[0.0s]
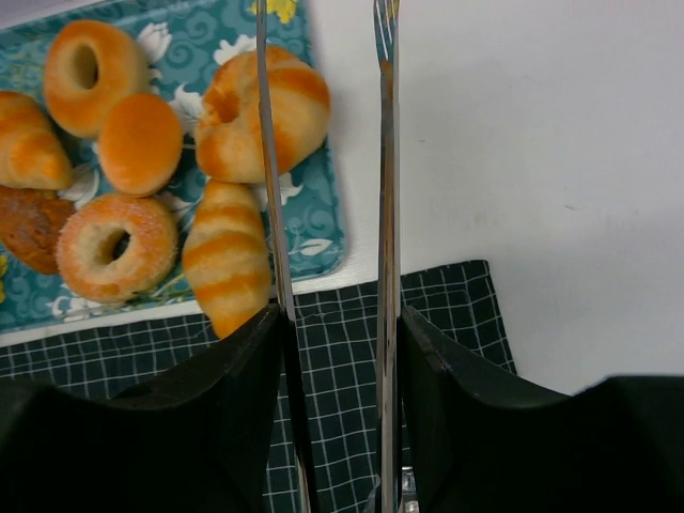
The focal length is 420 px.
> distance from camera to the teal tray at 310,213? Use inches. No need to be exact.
13 in
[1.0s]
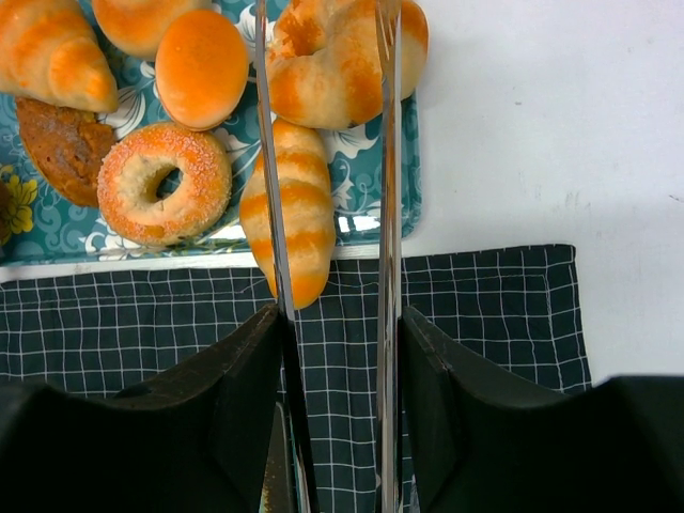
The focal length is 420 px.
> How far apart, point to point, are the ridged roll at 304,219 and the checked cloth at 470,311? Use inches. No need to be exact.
5 in
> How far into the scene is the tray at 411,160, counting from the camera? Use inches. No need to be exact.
11 in
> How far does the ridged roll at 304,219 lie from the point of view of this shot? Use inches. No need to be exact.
10 in
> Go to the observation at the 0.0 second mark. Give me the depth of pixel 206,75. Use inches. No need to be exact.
14 in
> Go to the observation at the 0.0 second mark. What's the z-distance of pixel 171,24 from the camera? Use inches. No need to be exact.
14 in
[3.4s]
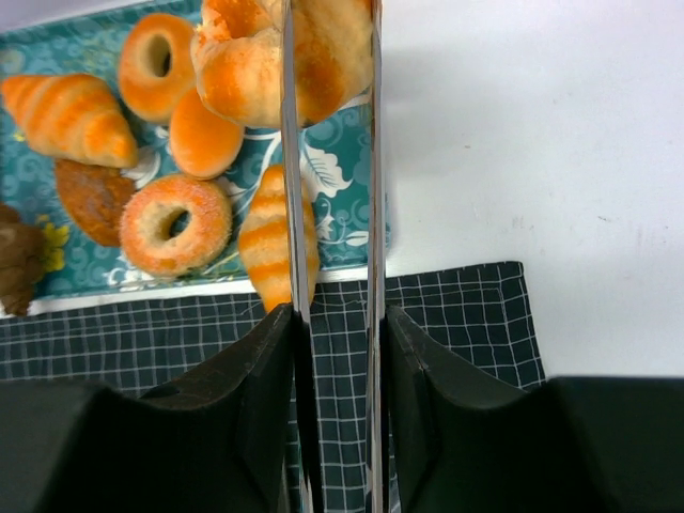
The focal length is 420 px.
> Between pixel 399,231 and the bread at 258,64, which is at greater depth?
pixel 399,231
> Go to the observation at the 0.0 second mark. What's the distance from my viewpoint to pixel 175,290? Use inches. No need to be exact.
13 in
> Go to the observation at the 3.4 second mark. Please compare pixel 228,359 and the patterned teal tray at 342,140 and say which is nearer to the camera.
pixel 228,359
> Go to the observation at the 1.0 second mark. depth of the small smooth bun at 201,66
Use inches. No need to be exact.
11 in
